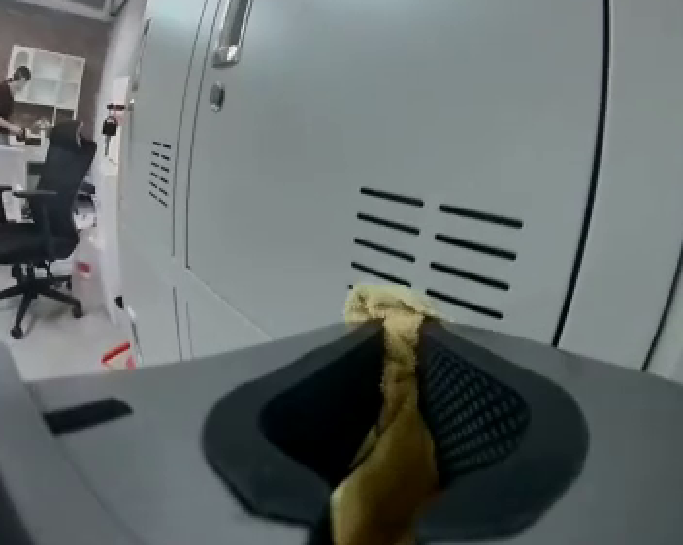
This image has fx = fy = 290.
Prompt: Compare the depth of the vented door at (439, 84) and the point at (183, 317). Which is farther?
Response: the point at (183, 317)

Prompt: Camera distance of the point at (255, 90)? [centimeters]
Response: 15.3 centimeters

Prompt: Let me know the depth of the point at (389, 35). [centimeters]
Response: 9.1 centimeters

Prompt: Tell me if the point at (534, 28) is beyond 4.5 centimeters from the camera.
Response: yes

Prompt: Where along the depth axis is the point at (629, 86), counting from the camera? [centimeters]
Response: 4.6 centimeters

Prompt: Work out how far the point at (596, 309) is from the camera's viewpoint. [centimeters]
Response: 7.1 centimeters

